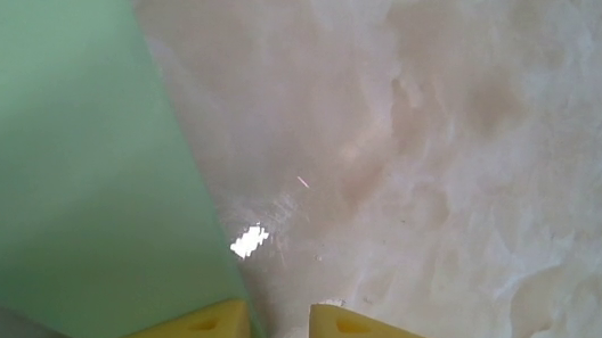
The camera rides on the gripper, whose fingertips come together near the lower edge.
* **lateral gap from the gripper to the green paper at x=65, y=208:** left: 36 millimetres
